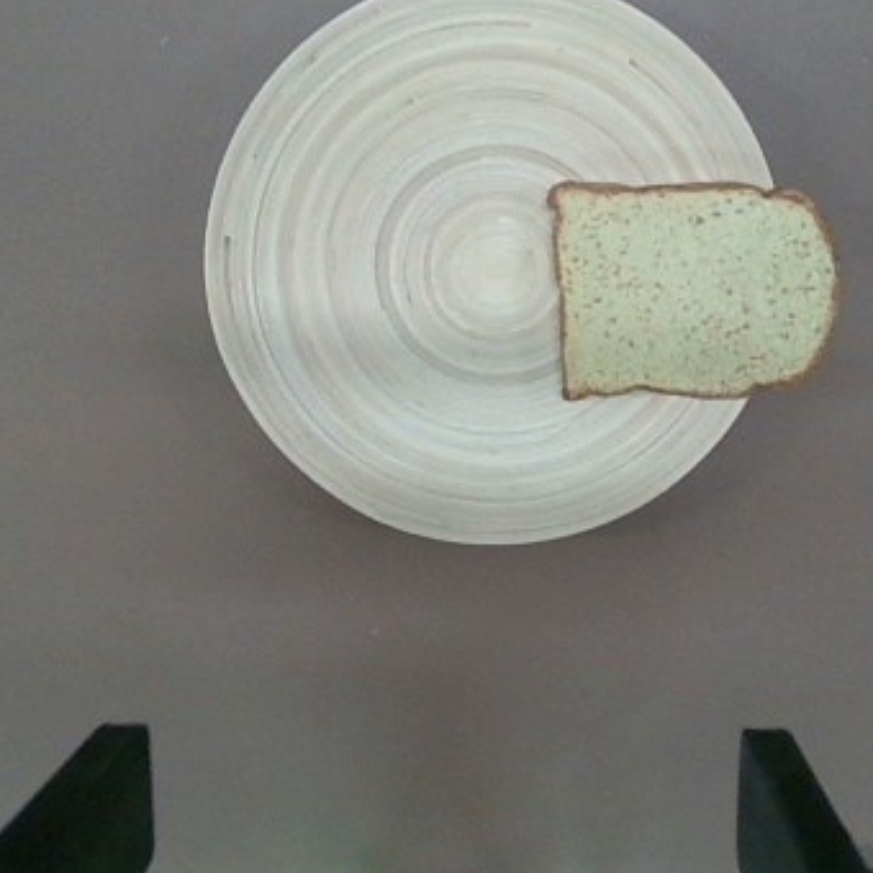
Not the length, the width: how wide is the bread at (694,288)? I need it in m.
0.141 m.
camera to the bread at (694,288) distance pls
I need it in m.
0.505 m.
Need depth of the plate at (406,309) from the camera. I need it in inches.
21.6 in.
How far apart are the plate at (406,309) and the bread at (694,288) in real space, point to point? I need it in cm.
15.7 cm.
